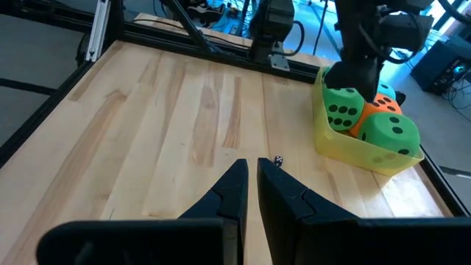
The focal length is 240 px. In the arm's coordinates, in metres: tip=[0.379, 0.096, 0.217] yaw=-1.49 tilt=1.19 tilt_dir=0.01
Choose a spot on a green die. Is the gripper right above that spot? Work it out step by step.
Green die: pixel (344, 101)
Going straight down, the gripper lands: below the picture
Gap right in the picture: about 0.235 m
Gap up in the picture: about 0.316 m
Picture right, in the arm's axes = (cos(yaw), sin(yaw)) = (cos(-1.49), sin(-1.49)) = (0.081, -0.997)
Picture up, in the arm's axes = (-sin(yaw), cos(yaw)) = (0.997, 0.081)
Move = gap right * picture right + gap up * picture up = 0.235 * (0.081, -0.997) + 0.316 * (0.997, 0.081) = (0.334, -0.209) m
Goal = tip + move = (0.379, 0.096) + (0.334, -0.209) = (0.713, -0.113) m
Length of the move = sqrt(0.334^2 + (-0.209)^2) = 0.394 m
Lined up (within 0.02 m)? 0.394 >= 0.02, so no
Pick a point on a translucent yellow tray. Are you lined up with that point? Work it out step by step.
Translucent yellow tray: pixel (337, 146)
Going straight down, the gripper lands: below the picture
Gap right in the picture: about 0.223 m
Gap up in the picture: about 0.244 m
Picture right, in the arm's axes = (cos(yaw), sin(yaw)) = (cos(-1.49), sin(-1.49)) = (0.081, -0.997)
Picture up, in the arm's axes = (-sin(yaw), cos(yaw)) = (0.997, 0.081)
Move = gap right * picture right + gap up * picture up = 0.223 * (0.081, -0.997) + 0.244 * (0.997, 0.081) = (0.261, -0.203) m
Goal = tip + move = (0.379, 0.096) + (0.261, -0.203) = (0.640, -0.107) m
Length of the move = sqrt(0.261^2 + (-0.203)^2) = 0.331 m
Lined up (within 0.02 m)? 0.331 >= 0.02, so no
